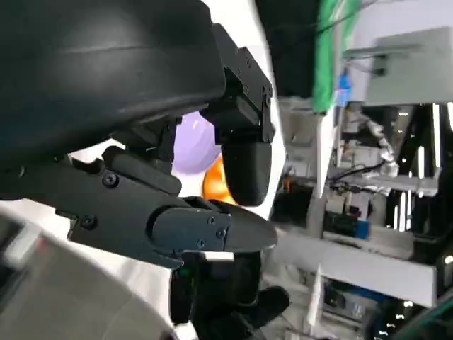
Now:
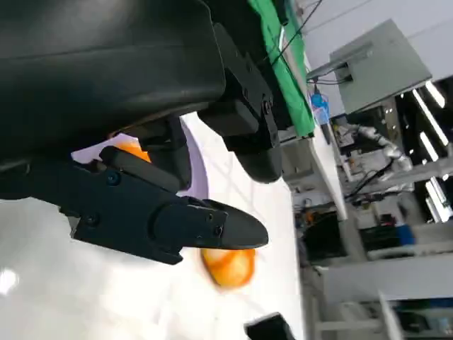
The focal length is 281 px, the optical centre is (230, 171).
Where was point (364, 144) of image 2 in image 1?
[365, 138]
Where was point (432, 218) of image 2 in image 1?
[392, 225]
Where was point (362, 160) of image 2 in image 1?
[356, 151]
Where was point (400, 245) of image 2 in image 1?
[353, 236]
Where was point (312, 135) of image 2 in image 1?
[324, 114]
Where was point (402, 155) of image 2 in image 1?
[394, 161]
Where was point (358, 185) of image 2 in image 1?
[343, 172]
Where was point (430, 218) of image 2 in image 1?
[390, 224]
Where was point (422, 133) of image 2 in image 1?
[422, 148]
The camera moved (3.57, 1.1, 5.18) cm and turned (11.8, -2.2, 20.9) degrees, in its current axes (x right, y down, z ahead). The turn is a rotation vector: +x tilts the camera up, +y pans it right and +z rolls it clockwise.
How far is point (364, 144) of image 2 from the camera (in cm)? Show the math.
In image 1: (365, 138)
Lens distortion: small
Corrected for the turn = (365, 138) rotated by (-11.8, 2.2, -20.9) degrees = (365, 147)
Disparity in y = 147 - 144 = 3 px, too small to triangulate
Depth by eye ≈ 268.5 cm
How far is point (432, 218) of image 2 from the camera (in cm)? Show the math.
In image 1: (392, 225)
Lens distortion: small
Corrected for the turn = (392, 225) rotated by (-11.8, 2.2, -20.9) degrees = (434, 220)
Disparity in x = 434 - 432 = 2 px, too small to triangulate
Depth by eye ≈ 389.2 cm
